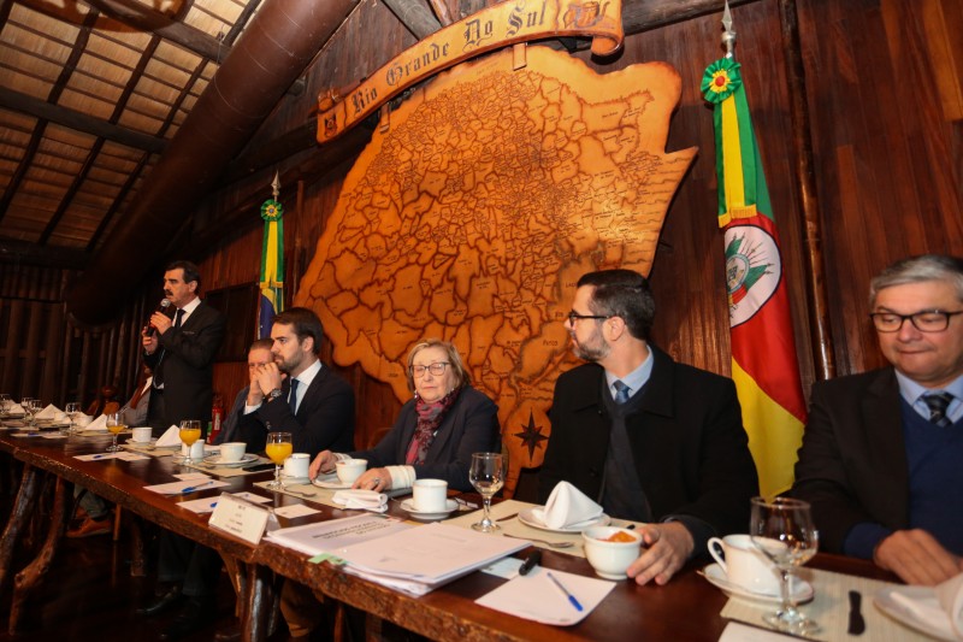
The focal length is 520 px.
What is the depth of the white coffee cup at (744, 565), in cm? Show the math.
Edges: (724, 536), (775, 596)
True size ≈ 12.2 cm
Size in pixels = √((775 - 724)² + (596 - 536)²) = 79 px
Distance from the camera = focal length · true size / size in pixels = 520 · 12.2 / 79 = 80.3 cm
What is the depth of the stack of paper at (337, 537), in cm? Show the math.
Edges: (279, 545), (406, 522)
True size ≈ 26.1 cm
Size in pixels = √((406 - 279)² + (545 - 522)²) = 129 px
Distance from the camera = focal length · true size / size in pixels = 520 · 26.1 / 129 = 105.2 cm
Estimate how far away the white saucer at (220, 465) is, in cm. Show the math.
Edges: (202, 464), (259, 459)
True size ≈ 21.9 cm
Size in pixels = √((259 - 202)² + (464 - 459)²) = 57 px
Distance from the camera = focal length · true size / size in pixels = 520 · 21.9 / 57 = 199.8 cm
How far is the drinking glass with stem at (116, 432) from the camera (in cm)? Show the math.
Edges: (115, 412), (119, 450)
True size ≈ 16.8 cm
Size in pixels = √((119 - 115)² + (450 - 412)²) = 38 px
Distance from the camera = focal length · true size / size in pixels = 520 · 16.8 / 38 = 229.9 cm
